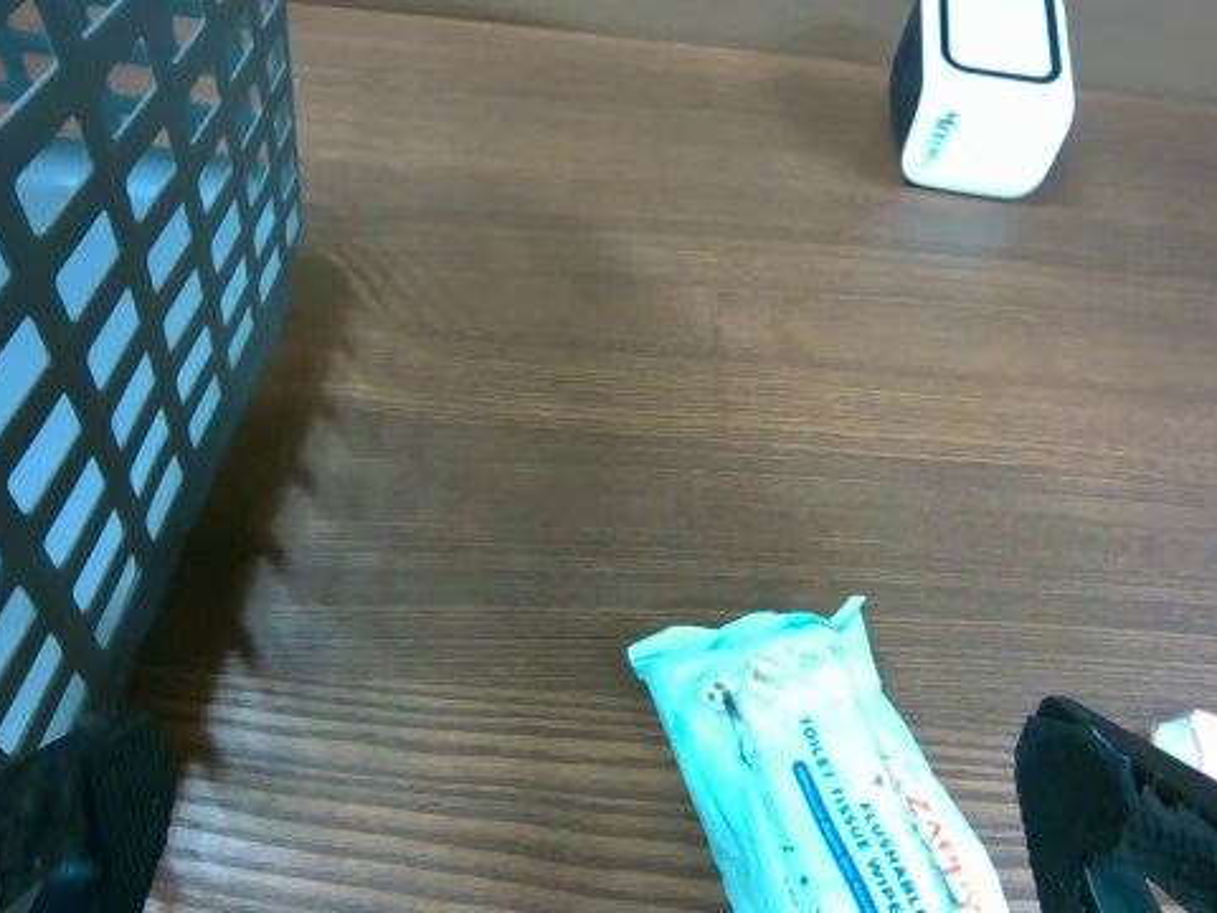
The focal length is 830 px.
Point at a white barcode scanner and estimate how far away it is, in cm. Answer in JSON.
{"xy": [982, 79], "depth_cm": 46.5}
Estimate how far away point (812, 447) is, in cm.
36.2
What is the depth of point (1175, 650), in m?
0.315
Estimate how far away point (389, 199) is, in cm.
44.3
